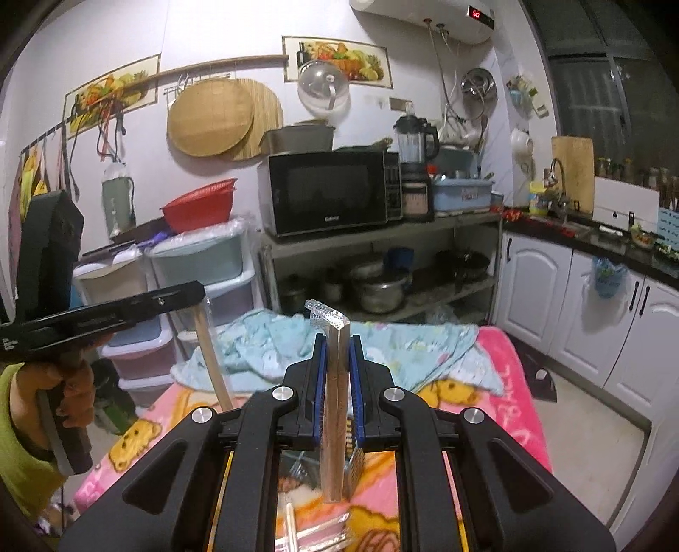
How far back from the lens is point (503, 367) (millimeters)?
472 millimeters
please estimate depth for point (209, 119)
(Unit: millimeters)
842 millimeters
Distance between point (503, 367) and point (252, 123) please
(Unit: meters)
1.220 meters
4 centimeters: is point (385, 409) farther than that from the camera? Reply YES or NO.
YES
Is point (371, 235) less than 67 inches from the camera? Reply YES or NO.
YES
